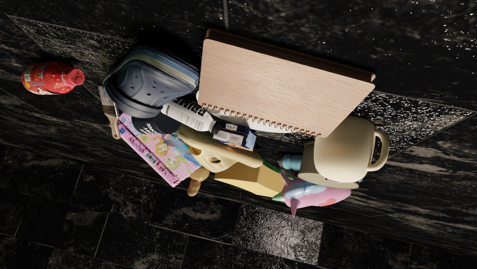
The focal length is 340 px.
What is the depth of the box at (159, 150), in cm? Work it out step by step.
Opposite edges: (121, 113), (187, 177)
Actual size across the line of sight: about 22.9 cm
Size in pixels = sqrt((187 - 121)^2 + (177 - 113)^2) = 92 px
Depth = focal length * actual size / size in pixels = 340 * 22.9 / 92 = 84.6 cm
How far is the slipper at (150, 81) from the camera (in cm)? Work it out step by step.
Opposite edges: (119, 109), (180, 59)
Actual size across the line of sight: about 12.4 cm
Size in pixels = sqrt((180 - 119)^2 + (109 - 59)^2) = 79 px
Depth = focal length * actual size / size in pixels = 340 * 12.4 / 79 = 53.4 cm
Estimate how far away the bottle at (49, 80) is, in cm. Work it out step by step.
Opposite edges: (21, 80), (84, 76)
Actual size across the line of sight: about 11.7 cm
Size in pixels = sqrt((84 - 21)^2 + (80 - 76)^2) = 63 px
Depth = focal length * actual size / size in pixels = 340 * 11.7 / 63 = 63.1 cm
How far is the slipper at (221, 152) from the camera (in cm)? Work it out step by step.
Opposite edges: (176, 131), (260, 166)
Actual size across the line of sight: about 22.0 cm
Size in pixels = sqrt((260 - 176)^2 + (166 - 131)^2) = 91 px
Depth = focal length * actual size / size in pixels = 340 * 22.0 / 91 = 82.2 cm
